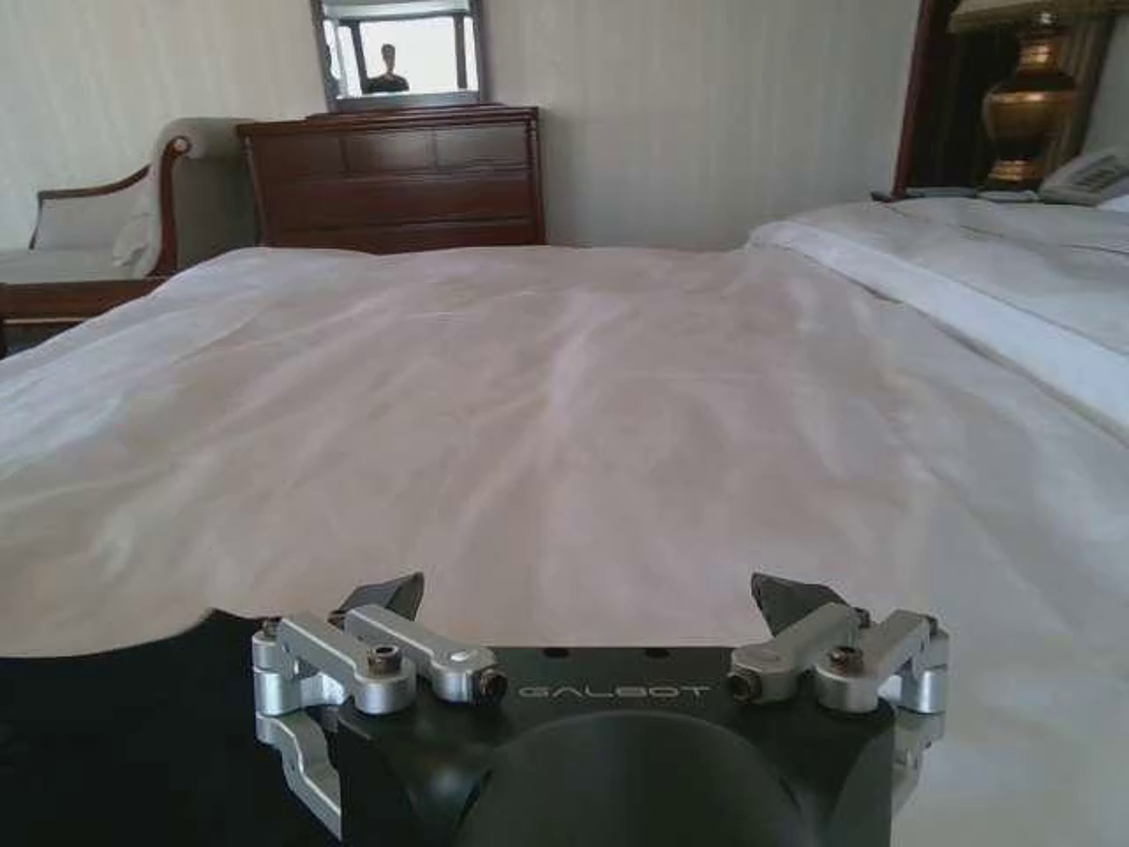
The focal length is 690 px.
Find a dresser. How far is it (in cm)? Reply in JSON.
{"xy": [401, 180], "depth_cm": 261.5}
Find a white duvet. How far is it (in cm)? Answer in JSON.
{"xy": [583, 436], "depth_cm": 50.4}
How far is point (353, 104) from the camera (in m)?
2.914
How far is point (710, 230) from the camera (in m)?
3.131
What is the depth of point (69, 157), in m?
3.048
